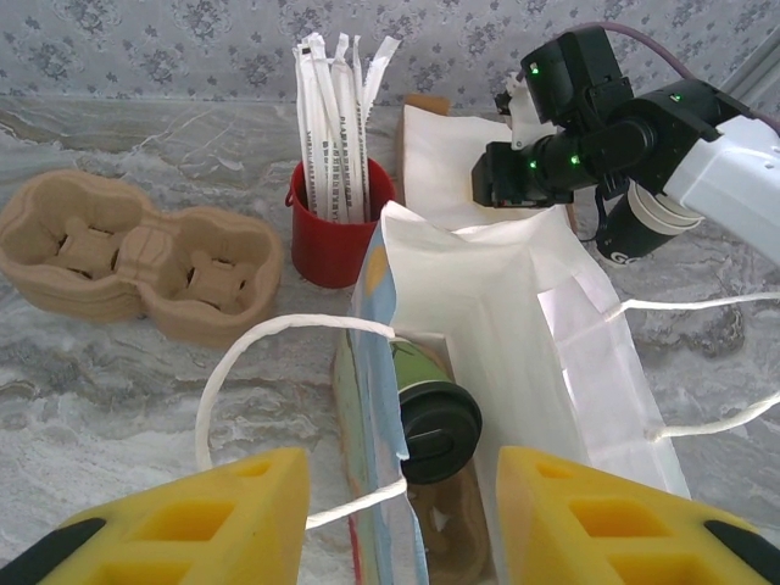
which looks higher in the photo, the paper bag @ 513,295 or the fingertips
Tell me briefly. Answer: The paper bag @ 513,295 is higher in the photo.
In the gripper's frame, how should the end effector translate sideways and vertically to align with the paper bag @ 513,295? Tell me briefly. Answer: It's 78 mm to the right and 74 mm down.
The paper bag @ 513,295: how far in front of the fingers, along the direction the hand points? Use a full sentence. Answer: The approach-axis offset between the TCP and the paper bag @ 513,295 is 233 mm.
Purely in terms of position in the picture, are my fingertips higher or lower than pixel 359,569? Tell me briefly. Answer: In the picture, the fingertips appear higher than pixel 359,569.
